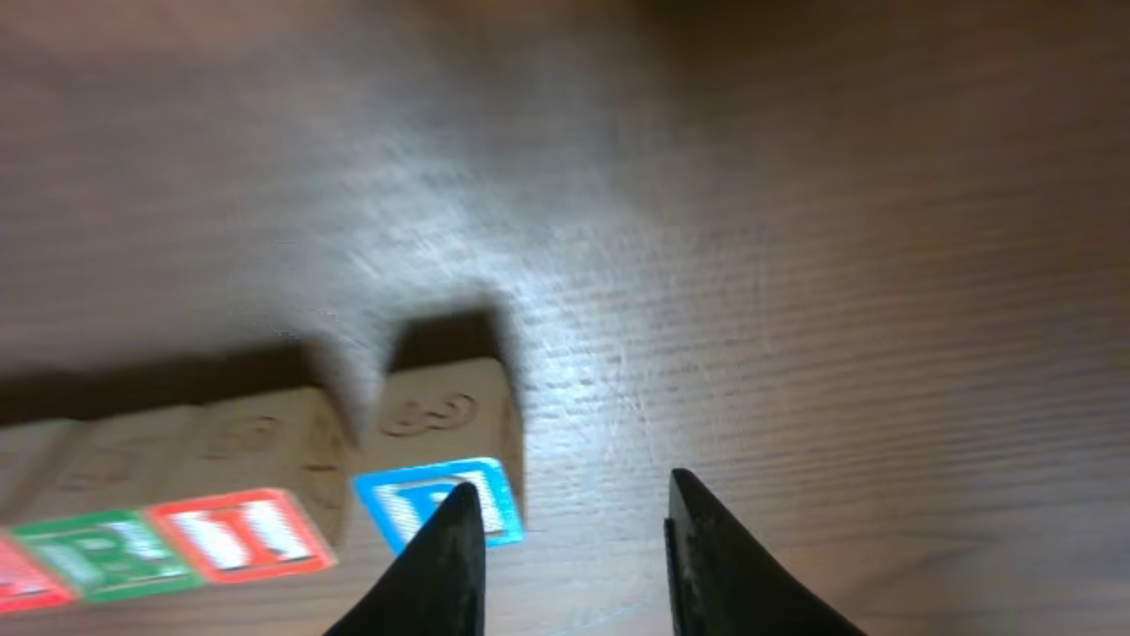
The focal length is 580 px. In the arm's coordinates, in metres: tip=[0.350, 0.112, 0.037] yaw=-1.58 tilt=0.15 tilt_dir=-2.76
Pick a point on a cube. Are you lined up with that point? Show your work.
Cube: pixel (445, 426)
Going straight down, the gripper lands at: (549, 355)
Error right in the picture ≈ -0.022 m
Error up in the picture ≈ -0.003 m
Picture right, in the arm's axes = (cos(yaw), sin(yaw)) = (cos(-1.58), sin(-1.58)) = (-0.009, -1.000)
Picture up, in the arm's axes = (-sin(yaw), cos(yaw)) = (1.000, -0.009)
Move = error right × picture right + error up × picture up = -0.022 × (-0.009, -1.000) + (-0.003) × (1.000, -0.009) = (-0.003, 0.022) m
New position = tip + move = (0.350, 0.112) + (-0.003, 0.022) = (0.347, 0.134) m
Distance to move = √((-0.003)² + 0.022²) = 0.022 m
Lined up (within 0.02 m)? 0.022 ≥ 0.02, so no
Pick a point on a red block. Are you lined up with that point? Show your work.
Red block: pixel (244, 536)
Going straight down, the gripper lands at: (549, 355)
Error right in the picture ≈ -0.066 m
Error up in the picture ≈ -0.025 m
Picture right, in the arm's axes = (cos(yaw), sin(yaw)) = (cos(-1.58), sin(-1.58)) = (-0.009, -1.000)
Picture up, in the arm's axes = (-sin(yaw), cos(yaw)) = (1.000, -0.009)
Move = error right × picture right + error up × picture up = -0.066 × (-0.009, -1.000) + (-0.025) × (1.000, -0.009) = (-0.024, 0.066) m
New position = tip + move = (0.350, 0.112) + (-0.024, 0.066) = (0.326, 0.178) m
Distance to move = √((-0.024)² + 0.066²) = 0.070 m
Lined up (within 0.02 m)? 0.070 ≥ 0.02, so no
